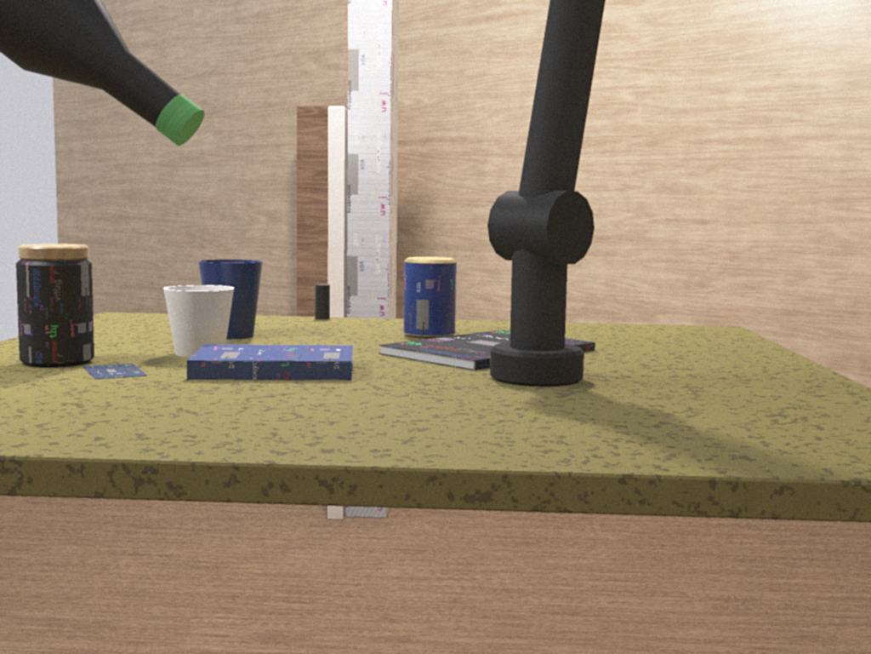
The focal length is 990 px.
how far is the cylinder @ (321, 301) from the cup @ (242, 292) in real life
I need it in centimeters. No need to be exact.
The segment joining the cup @ (242, 292) and the cylinder @ (321, 301) has a length of 26 centimeters.
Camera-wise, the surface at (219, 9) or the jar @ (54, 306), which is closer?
Measured from the camera, the closer of the surface at (219, 9) and the jar @ (54, 306) is the jar @ (54, 306).
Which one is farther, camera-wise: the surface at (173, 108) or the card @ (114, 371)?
Between the surface at (173, 108) and the card @ (114, 371), the one lying at greater depth is the card @ (114, 371).
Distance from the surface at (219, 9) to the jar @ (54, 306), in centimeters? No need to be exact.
The direct distance between the jar @ (54, 306) and the surface at (219, 9) works out to 412 centimeters.
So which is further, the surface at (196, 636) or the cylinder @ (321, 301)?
Checking the surface at (196, 636) against the cylinder @ (321, 301), the farther from the camera turns out to be the surface at (196, 636).
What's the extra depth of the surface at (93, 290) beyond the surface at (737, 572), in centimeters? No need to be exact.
The offset in depth of the surface at (93, 290) relative to the surface at (737, 572) is 307 centimeters.
